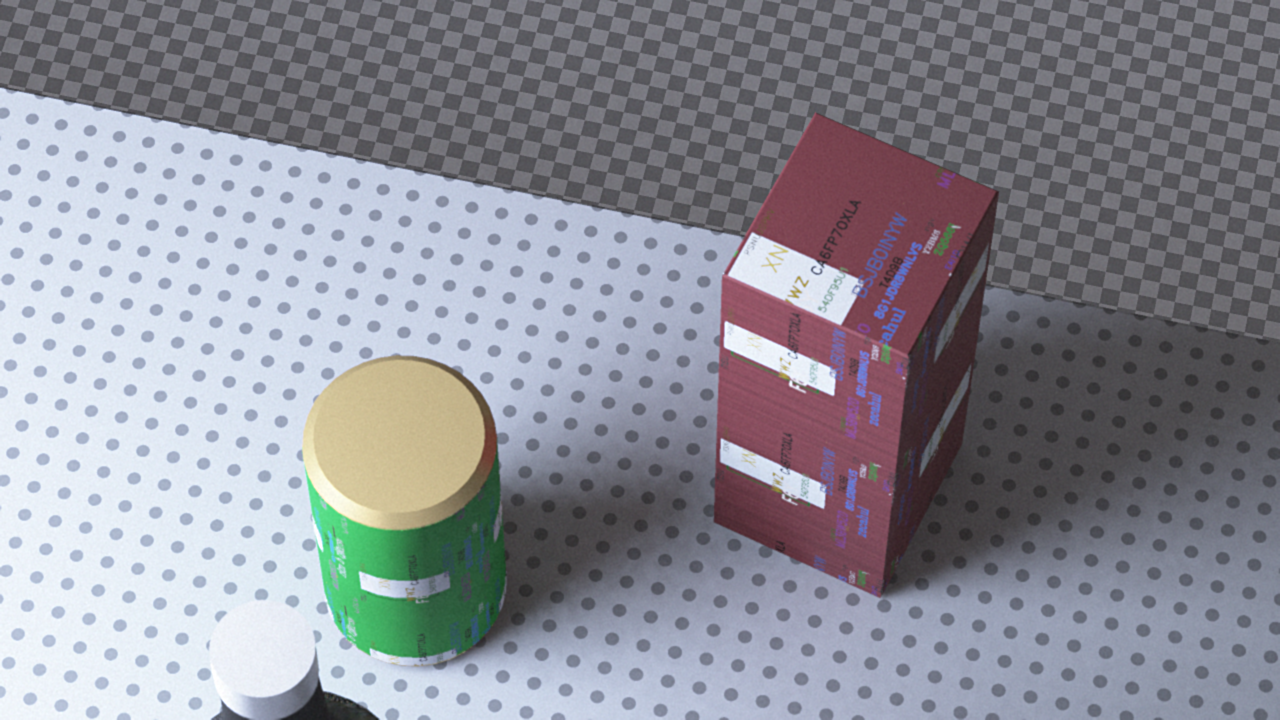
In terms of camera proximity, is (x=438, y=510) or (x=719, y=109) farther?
(x=719, y=109)

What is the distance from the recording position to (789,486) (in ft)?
4.923

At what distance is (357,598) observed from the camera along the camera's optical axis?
58.52 inches

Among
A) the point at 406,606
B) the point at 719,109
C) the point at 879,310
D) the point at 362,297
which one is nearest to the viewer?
the point at 879,310

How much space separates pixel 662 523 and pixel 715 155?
3.100 ft

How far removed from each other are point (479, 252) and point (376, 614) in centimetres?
17.9

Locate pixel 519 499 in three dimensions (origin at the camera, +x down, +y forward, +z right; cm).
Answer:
(5.1, 156.2, -4.4)

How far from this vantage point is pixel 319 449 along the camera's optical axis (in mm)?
1435

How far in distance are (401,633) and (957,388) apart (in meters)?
0.215

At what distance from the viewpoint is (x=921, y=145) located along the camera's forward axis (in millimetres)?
2487

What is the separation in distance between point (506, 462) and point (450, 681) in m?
0.090

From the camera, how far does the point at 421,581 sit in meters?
1.464

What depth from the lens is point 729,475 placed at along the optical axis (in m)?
1.517

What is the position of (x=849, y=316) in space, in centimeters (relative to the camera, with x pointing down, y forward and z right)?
(-1.4, 138.5, 6.8)

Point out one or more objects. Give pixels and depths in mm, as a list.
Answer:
- can (407,509): 1424 mm

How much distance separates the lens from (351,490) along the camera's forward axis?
4.684 feet

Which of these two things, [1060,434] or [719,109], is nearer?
[1060,434]

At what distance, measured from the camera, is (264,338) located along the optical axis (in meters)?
1.593
